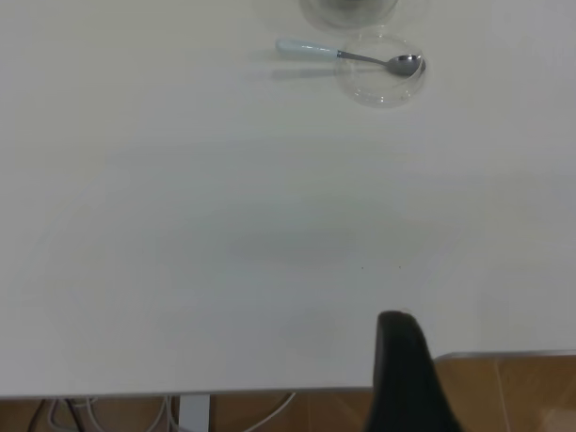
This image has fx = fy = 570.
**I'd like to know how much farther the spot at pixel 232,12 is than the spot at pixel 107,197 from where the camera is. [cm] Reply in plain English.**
The depth of the spot at pixel 232,12 minus the depth of the spot at pixel 107,197 comes out to 9.0 cm.

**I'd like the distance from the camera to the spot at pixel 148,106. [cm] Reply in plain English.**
The spot at pixel 148,106 sits 56.9 cm from the camera.

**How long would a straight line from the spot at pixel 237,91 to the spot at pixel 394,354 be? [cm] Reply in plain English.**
Measured in 3D, the distance from the spot at pixel 237,91 to the spot at pixel 394,354 is 49.9 cm.

